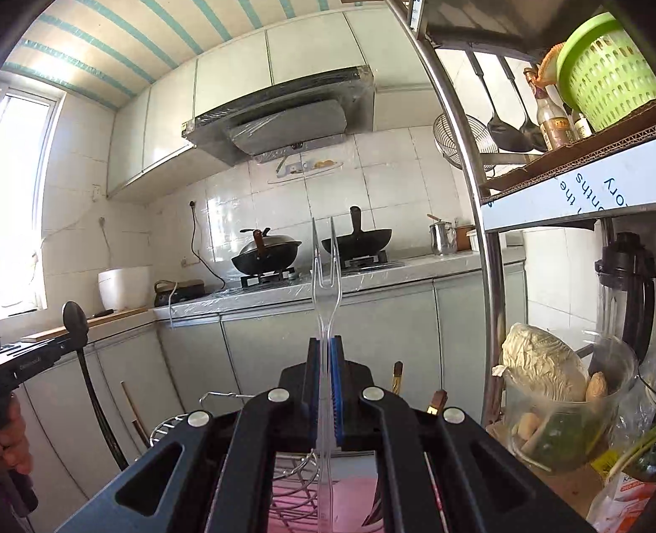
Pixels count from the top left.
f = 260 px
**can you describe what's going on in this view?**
this is a kitchen with pale cabinets, white wall tiles and a striped ceiling. two dark pans sit on the stove under a range hood, and a metal rack on the right holds cooking tools and food. a black gripper with a fork-like utensil between its jaws fills the bottom middle.

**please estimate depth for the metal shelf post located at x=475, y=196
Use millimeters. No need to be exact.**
about 355 millimetres

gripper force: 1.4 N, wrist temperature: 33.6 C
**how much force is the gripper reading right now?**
the gripper force reads 1.4 N.

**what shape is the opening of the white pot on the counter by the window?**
round

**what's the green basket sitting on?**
it's on the upper shelf of the metal rack on the right.

